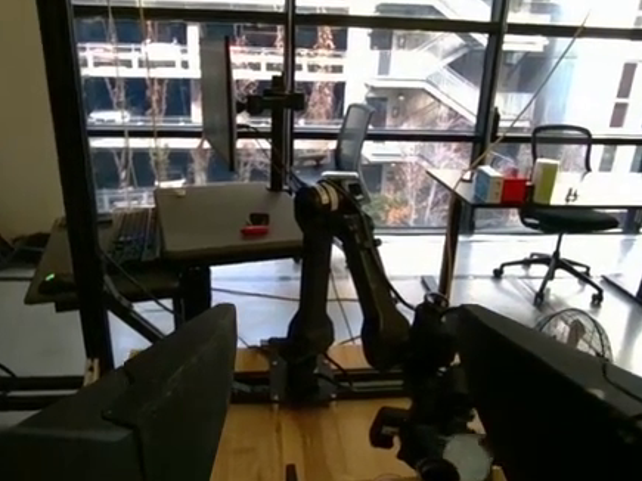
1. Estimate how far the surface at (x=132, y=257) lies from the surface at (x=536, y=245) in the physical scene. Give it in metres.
3.55 m
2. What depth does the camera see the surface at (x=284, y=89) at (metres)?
1.54 m
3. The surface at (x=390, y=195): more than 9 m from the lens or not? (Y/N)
N
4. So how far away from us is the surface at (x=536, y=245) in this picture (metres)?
3.98 m
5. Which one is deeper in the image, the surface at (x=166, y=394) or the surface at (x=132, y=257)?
the surface at (x=132, y=257)
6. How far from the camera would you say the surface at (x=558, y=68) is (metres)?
3.97 m
